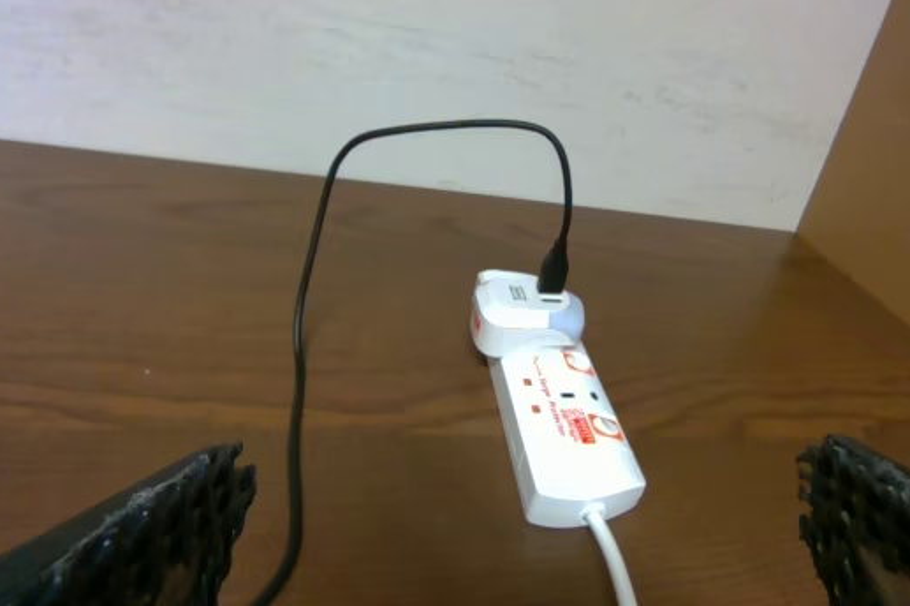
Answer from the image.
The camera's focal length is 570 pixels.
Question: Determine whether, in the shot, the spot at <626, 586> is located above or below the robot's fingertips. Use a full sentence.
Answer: In the shot, the spot at <626, 586> is below the robot's fingertips.

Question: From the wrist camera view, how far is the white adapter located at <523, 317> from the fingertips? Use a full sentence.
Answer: The gap from the gripper tips to the white adapter located at <523, 317> is around 24.3 cm.

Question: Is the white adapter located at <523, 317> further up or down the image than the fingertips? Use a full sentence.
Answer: In the image, the white adapter located at <523, 317> appears further up.

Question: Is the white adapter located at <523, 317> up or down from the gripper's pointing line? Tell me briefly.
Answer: It's down in the gripper's frame.

